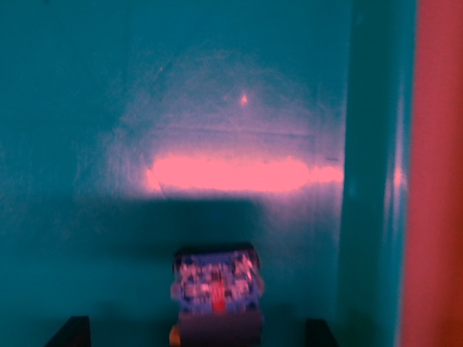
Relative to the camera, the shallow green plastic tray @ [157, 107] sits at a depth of 17 cm.
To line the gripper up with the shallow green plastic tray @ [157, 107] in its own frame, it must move 10 cm up.
